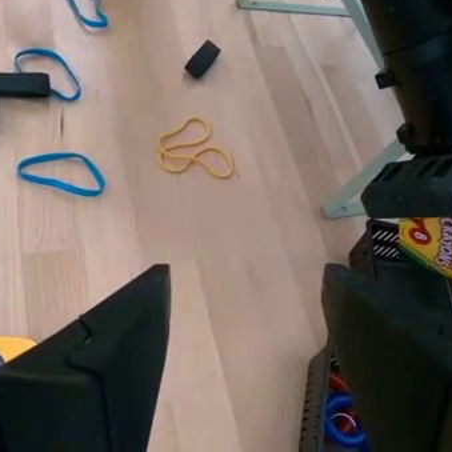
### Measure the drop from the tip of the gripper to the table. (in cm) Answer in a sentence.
The tips are 25.1 centimeters up.

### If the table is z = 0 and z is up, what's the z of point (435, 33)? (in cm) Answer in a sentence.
Its height is 22.6 centimeters.

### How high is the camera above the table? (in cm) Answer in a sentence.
It's 34.7 centimeters up.

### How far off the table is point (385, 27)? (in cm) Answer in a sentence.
It's 21.2 centimeters up.

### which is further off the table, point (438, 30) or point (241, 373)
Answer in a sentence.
It's point (438, 30).

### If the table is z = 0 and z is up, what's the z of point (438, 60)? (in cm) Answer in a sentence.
Its height is 21.8 centimeters.

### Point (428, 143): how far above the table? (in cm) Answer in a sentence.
Its height is 17.8 centimeters.

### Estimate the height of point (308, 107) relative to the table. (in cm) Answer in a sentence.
It's 0.0 centimeters up.

